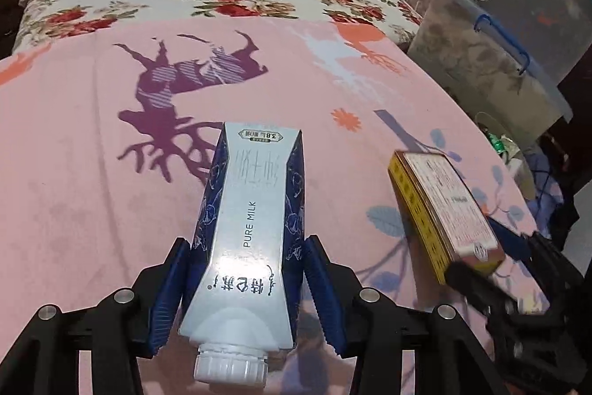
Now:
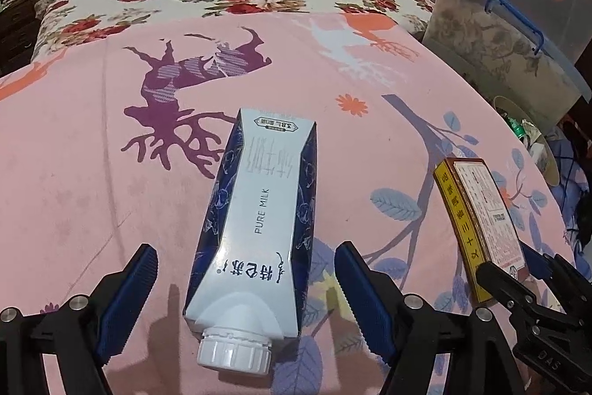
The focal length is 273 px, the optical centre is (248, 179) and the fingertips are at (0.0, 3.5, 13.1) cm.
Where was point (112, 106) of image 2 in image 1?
[105, 109]
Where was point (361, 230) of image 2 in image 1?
[358, 245]
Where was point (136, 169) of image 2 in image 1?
[135, 181]
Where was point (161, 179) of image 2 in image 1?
[162, 193]
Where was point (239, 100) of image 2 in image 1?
[237, 110]
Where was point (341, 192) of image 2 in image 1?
[339, 209]
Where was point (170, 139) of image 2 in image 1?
[170, 148]
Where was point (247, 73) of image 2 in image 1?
[244, 81]
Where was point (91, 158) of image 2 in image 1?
[86, 166]
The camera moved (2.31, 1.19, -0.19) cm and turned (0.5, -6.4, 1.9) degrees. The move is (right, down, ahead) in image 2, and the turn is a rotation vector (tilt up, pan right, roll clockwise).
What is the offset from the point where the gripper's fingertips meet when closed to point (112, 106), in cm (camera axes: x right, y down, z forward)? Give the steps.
In image 1: (105, 109)
Lens distortion: noticeable, but triangulation still works here
Without the rotation = (105, 109) rotated by (-0.5, 6.4, -1.9) degrees = (140, 119)
Shift in x = 140 - 112 = 28 px
Pixels from centre = 140 - 248 = -108 px
Depth = (focal length × move right - pixels from centre × move ahead) / shift = (273 × 2.31 - (-108) × (-0.19)) / 28 = (630.63 - 20.52) / 28 = 610.11 / 28 = 21.8 cm
Right of the camera ≈ -12.3 cm
Down from the camera ≈ -6.5 cm
From the fingertips = (right, down, depth) - fingertips = (-12.3, -6.5, 21.8) - (0.0, 3.5, 13.1) = (-12.3, -10.0, 8.7) cm
Is that point where the fingertips would close? no
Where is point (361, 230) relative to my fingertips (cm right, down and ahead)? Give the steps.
In image 1: (358, 245)
Lens distortion: small
Without the rotation = (358, 245) rotated by (-0.5, 6.4, -1.9) degrees = (398, 247)
Shift in x = 398 - 361 = 37 px
Pixels from centre = 398 - 248 = 150 px
Depth = (focal length × move right - pixels from centre × move ahead) / shift = (273 × 2.31 - 150 × (-0.19)) / 37 = (630.63 - (-28.5)) / 37 = 659.13 / 37 = 17.8 cm
Right of the camera ≈ 8.0 cm
Down from the camera ≈ 3.6 cm
From the fingertips = (right, down, depth) - fingertips = (8.0, 3.6, 17.8) - (0.0, 3.5, 13.1) = (8.0, 0.1, 4.7) cm
Is that point where the fingertips would close? no
